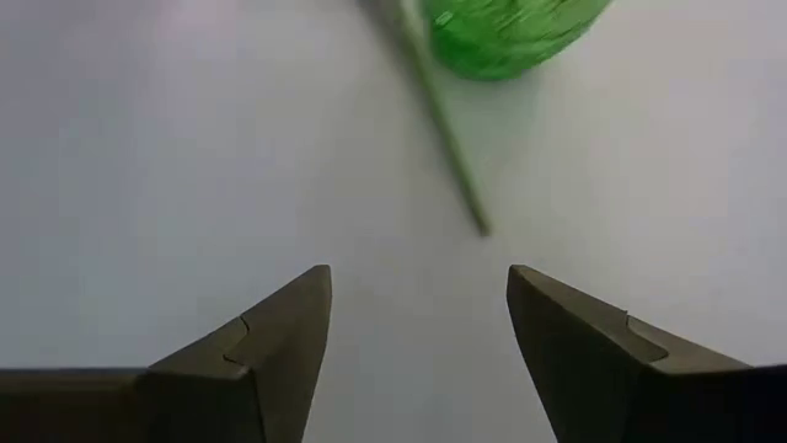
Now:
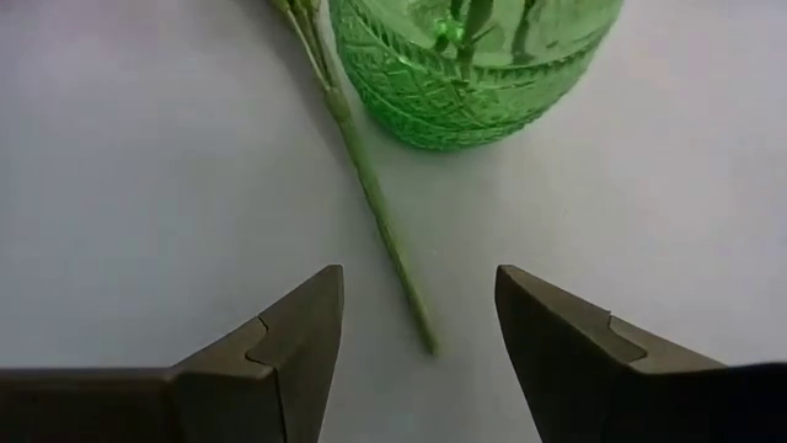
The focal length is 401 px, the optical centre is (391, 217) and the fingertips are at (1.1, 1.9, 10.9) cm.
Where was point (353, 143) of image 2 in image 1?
[423, 73]
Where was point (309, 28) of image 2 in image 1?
out of view
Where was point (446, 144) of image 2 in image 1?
[499, 66]
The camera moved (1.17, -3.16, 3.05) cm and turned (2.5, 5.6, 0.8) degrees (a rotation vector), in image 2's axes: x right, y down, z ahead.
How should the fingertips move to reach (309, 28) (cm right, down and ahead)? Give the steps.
Match in image 1: out of view, so can't triangulate
Depth ≈ 14.8 cm
Right of the camera = (x - centre x) * depth / focal length = (309 - 391) * 14.8 / 401 = -3.0 cm
Down from the camera = (y - centre y) * depth / focal length = (28 - 217) * 14.8 / 401 = -7.0 cm
Offset = (right, down, depth) - fingertips = (-3.0, -7.0, 14.8) - (1.1, 1.9, 10.9) = (-4.1, -8.9, 3.9) cm
Between the fingers? no
